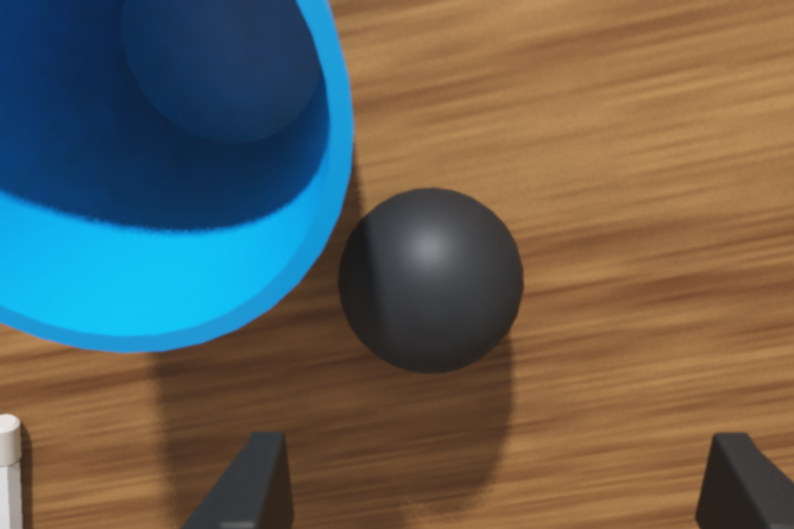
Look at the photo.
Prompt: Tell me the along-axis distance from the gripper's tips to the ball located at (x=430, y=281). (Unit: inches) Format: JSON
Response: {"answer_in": 1.8}

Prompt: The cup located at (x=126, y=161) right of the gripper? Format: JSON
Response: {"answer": false}

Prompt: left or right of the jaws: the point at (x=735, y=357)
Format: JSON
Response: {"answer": "right"}

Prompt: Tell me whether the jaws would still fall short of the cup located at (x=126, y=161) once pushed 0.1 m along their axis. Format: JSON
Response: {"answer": false}

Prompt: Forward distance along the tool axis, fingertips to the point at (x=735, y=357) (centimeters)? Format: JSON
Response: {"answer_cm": 8.6}

